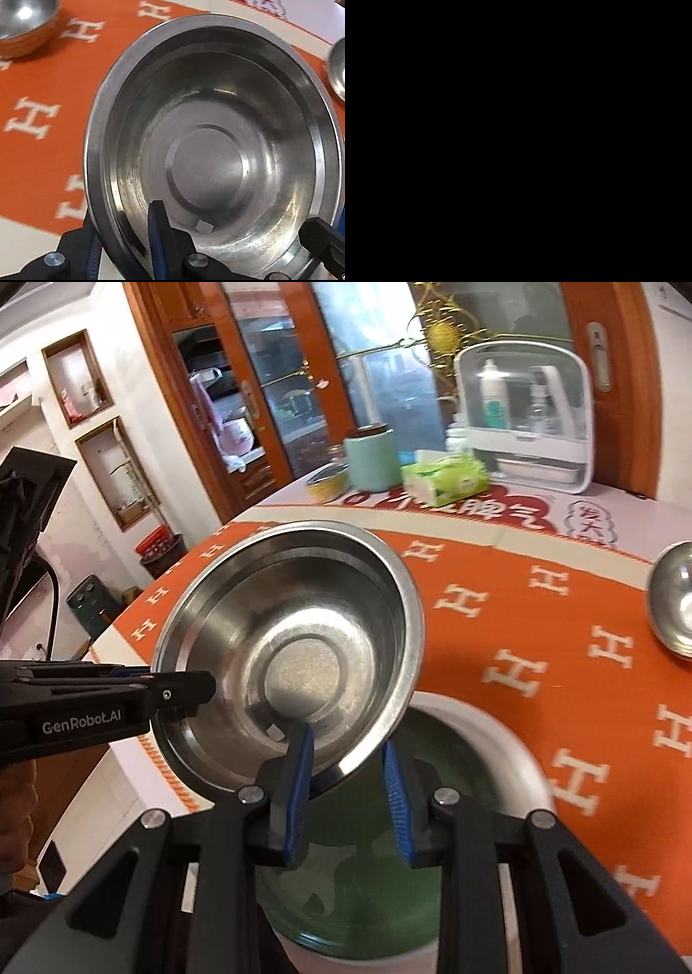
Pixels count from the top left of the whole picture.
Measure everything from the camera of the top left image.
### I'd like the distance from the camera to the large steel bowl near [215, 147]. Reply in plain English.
The depth of the large steel bowl near [215, 147] is 16.4 cm.

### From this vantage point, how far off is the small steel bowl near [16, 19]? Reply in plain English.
From where the picture was taken, the small steel bowl near [16, 19] is about 27.0 cm away.

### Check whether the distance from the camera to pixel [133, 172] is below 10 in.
Yes

